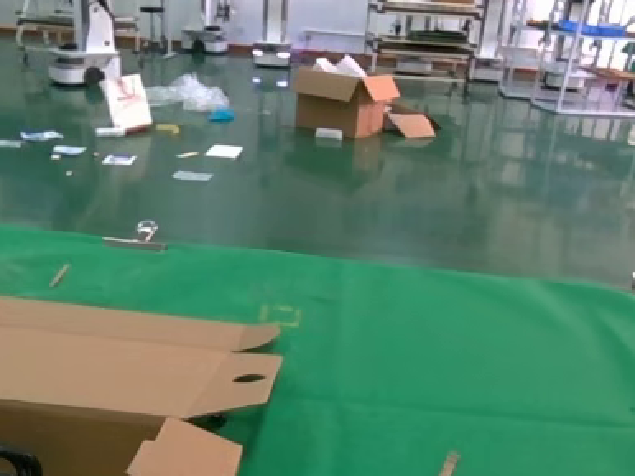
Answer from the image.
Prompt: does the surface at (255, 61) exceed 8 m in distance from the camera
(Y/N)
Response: N

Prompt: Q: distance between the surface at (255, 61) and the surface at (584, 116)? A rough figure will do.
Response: Approximately 2.8 m.

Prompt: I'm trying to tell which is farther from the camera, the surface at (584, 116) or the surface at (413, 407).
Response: The surface at (584, 116), I'd say.

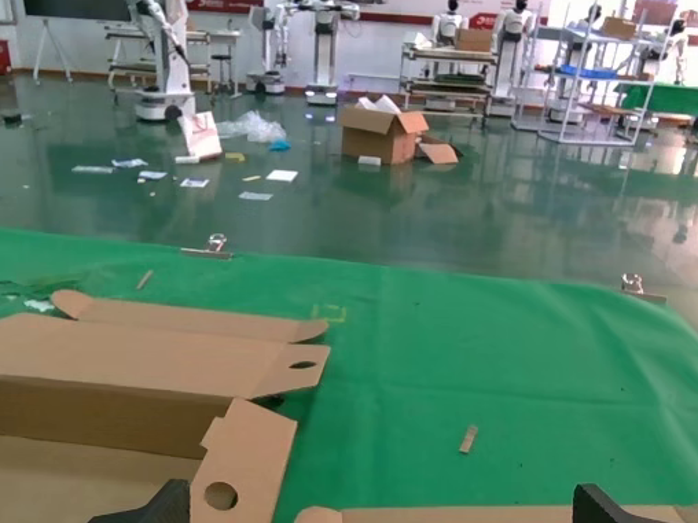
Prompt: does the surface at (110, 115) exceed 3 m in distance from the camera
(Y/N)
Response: Y

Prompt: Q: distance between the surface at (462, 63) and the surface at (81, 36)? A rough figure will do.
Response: Approximately 4.0 m.

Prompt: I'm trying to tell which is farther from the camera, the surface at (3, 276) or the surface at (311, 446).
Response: The surface at (3, 276), I'd say.

